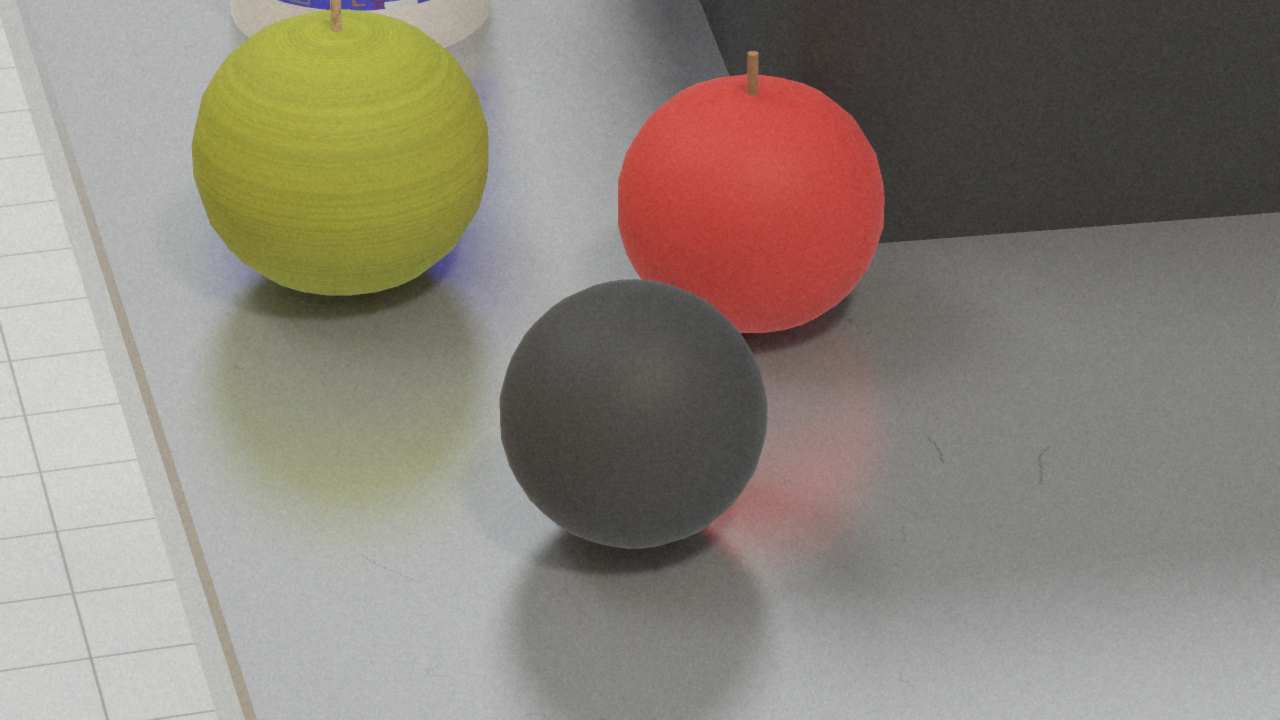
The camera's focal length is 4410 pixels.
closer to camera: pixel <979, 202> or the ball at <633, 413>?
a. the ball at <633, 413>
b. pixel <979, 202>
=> a
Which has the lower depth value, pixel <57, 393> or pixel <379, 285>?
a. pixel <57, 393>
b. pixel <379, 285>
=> b
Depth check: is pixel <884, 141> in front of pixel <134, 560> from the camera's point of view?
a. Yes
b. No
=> a
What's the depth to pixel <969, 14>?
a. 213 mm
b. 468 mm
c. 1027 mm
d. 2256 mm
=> c
